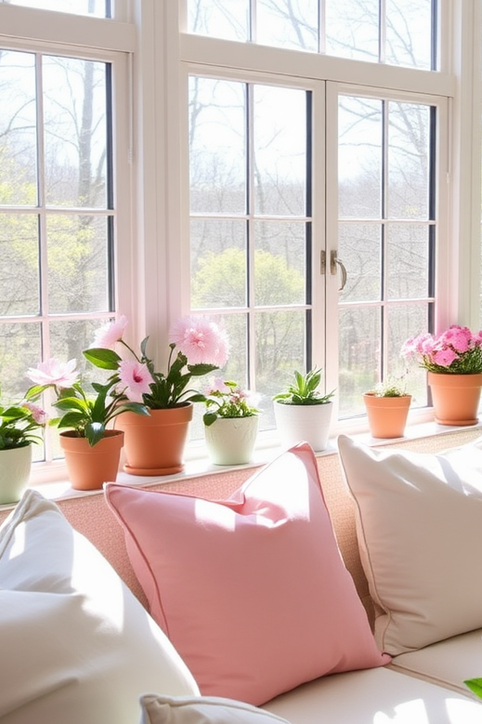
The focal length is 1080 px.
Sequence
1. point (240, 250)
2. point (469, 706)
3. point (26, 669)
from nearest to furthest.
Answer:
point (26, 669)
point (469, 706)
point (240, 250)

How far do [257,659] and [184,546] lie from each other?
0.27 m

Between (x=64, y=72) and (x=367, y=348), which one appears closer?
(x=64, y=72)

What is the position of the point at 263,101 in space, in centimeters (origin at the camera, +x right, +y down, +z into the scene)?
(7, -82, 340)

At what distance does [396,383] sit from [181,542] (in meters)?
1.51

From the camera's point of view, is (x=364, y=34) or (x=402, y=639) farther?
(x=364, y=34)

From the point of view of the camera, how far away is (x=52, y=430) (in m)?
3.00

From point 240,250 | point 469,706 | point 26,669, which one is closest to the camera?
point 26,669

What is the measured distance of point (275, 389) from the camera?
3.50m

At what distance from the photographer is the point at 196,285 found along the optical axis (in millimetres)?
3270

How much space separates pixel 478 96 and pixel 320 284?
104 cm

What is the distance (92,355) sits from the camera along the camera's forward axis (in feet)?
9.36

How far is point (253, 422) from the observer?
3.07 metres

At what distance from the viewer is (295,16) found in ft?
11.4

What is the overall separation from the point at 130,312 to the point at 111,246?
193 millimetres

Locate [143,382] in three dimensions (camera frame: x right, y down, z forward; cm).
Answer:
(-26, 5, 288)

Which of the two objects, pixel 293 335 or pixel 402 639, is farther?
pixel 293 335

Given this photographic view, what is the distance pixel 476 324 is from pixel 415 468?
4.64 ft

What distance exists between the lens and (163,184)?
307 cm

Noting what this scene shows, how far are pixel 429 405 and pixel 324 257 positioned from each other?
744 millimetres

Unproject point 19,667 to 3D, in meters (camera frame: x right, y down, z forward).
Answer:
(-0.32, 0.44, 1.60)

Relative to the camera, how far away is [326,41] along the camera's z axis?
3.54m

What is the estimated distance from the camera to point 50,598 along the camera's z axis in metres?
1.75
